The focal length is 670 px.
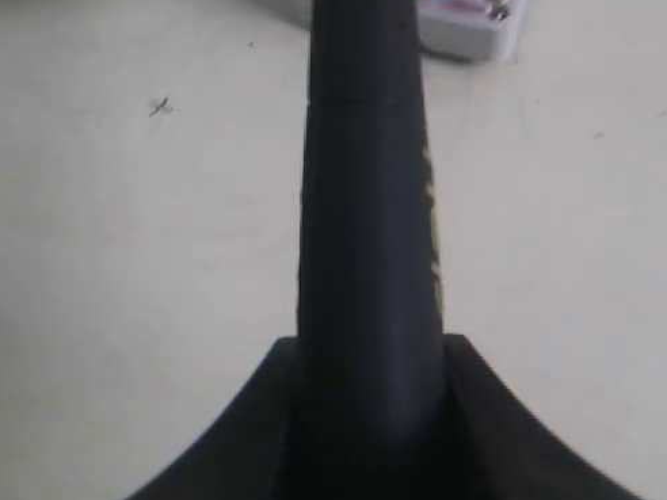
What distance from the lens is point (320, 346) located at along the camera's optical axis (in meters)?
0.09

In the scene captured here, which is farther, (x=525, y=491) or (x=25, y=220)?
(x=25, y=220)

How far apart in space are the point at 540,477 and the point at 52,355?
0.18m

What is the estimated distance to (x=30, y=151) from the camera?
0.812ft

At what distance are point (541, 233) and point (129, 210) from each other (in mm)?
140

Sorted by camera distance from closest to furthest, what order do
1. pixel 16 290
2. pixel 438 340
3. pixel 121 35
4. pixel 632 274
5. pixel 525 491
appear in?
pixel 525 491 → pixel 438 340 → pixel 632 274 → pixel 16 290 → pixel 121 35

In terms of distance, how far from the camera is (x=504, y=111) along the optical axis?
234 mm

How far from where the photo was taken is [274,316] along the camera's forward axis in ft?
0.71

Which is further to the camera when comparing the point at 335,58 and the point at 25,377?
the point at 25,377

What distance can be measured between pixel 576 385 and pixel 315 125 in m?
0.14

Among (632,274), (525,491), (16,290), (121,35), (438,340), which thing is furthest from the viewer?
(121,35)

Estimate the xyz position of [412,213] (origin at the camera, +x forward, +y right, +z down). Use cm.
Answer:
(9.5, 1.1, -0.5)

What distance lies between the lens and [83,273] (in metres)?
0.23

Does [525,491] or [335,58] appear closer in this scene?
[525,491]

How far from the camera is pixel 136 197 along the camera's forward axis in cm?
23.7

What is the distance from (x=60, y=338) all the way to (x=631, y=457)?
17.7 cm

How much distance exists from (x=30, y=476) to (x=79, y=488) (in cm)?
1.6

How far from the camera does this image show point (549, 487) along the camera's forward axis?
0.07m

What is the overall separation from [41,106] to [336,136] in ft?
0.63

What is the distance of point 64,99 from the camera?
0.833ft

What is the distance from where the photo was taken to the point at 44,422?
0.703ft

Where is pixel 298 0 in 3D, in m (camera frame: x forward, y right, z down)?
(0.244, -0.013, -0.093)

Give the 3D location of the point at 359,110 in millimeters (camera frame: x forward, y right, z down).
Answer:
(100, 4, -21)
